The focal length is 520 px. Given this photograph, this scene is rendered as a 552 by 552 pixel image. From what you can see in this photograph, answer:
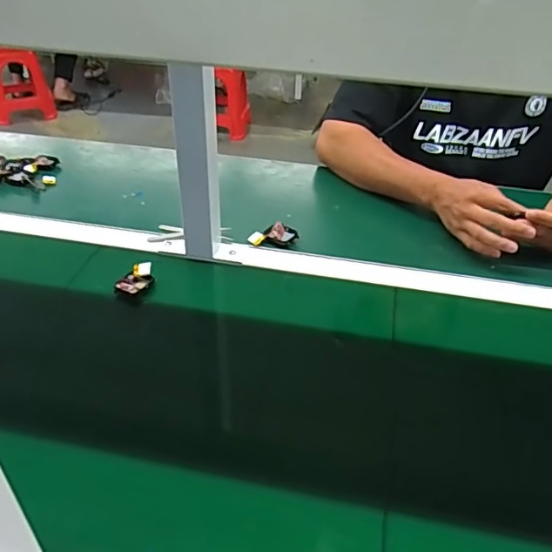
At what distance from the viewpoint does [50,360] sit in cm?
51.1

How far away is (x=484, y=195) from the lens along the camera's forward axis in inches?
27.45

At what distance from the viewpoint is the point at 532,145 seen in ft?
2.96

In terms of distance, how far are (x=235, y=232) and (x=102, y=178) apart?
290mm

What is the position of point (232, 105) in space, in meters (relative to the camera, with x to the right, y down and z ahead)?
(-0.233, -0.904, 2.764)

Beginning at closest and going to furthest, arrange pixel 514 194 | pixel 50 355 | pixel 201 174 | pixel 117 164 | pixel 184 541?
pixel 184 541 → pixel 50 355 → pixel 201 174 → pixel 514 194 → pixel 117 164

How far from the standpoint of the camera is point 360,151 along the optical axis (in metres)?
0.84

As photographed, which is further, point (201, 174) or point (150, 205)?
point (150, 205)

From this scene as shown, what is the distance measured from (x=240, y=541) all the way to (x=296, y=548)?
0.04 m

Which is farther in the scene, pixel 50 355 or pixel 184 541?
pixel 50 355

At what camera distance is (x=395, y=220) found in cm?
81.9

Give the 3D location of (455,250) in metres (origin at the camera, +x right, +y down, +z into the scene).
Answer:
(0.257, -0.037, 0.744)

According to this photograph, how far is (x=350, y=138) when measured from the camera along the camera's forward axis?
0.86 m

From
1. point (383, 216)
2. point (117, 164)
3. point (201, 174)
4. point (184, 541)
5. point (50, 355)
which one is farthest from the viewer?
point (117, 164)

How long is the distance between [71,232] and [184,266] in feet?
0.51

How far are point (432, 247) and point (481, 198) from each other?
3.85 inches

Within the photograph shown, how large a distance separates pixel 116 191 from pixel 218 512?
0.58m

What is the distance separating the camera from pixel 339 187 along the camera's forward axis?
88.9 centimetres

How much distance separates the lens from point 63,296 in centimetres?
53.8

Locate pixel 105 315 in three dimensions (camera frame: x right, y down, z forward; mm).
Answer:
(-192, 45, 587)

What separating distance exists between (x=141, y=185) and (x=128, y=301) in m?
0.29

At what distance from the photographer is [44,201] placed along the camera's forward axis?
0.84 meters

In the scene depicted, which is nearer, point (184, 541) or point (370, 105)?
point (184, 541)
